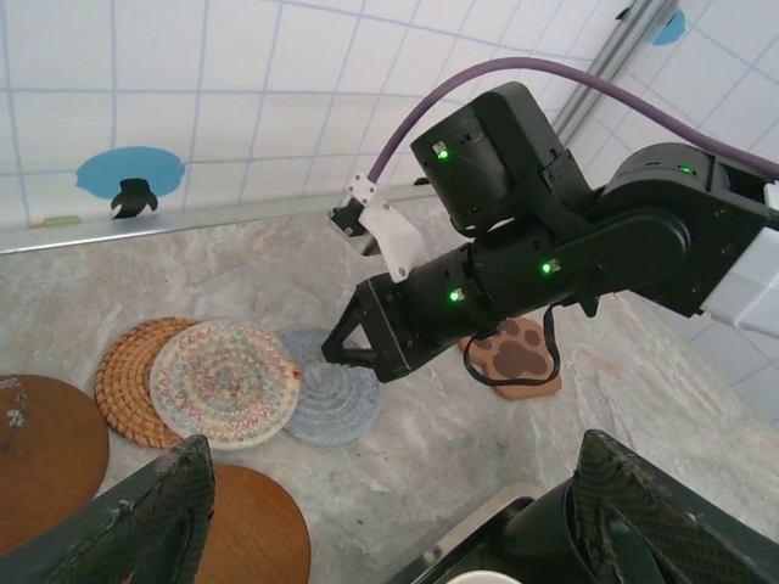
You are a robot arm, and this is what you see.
From the gripper's fingertips, is the paw-print coaster at <517, 353> at most 100 cm away in a straight line? Return a boolean.
true
Where the wicker coaster at <123, 378> is the reference, is the paw-print coaster at <517, 353> right or left of it in the photo?
right
If the wicker coaster at <123, 378> stays put, which way does the black cup at <566, 535> go to reach it, right or left?
left
Answer up or down. In the frame, which way is the black cup at <566, 535> from the wicker coaster at <123, 378>?
down
